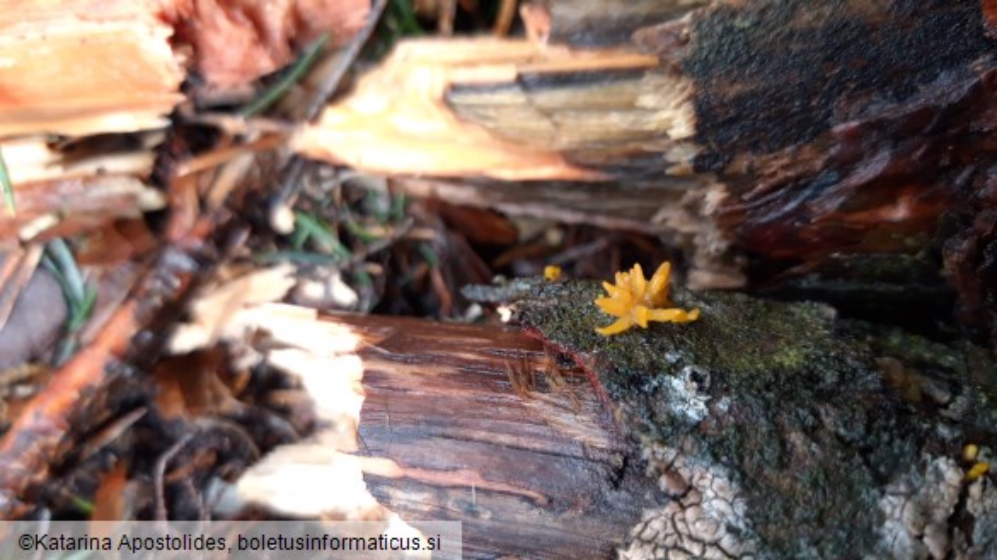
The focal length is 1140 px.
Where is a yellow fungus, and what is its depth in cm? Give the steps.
Location: (639, 300)
Opposite edges: (595, 303), (697, 310)
Span in the image = √((697 − 595)² + (310 − 303)²) = 102 px
True span ≈ 1.4 cm
Distance = focal length × true span ÷ span in the image = 1140 × 1.4 ÷ 102 = 15.6 cm
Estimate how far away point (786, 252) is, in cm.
18.3
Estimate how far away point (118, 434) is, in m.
0.194
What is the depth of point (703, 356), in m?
0.152
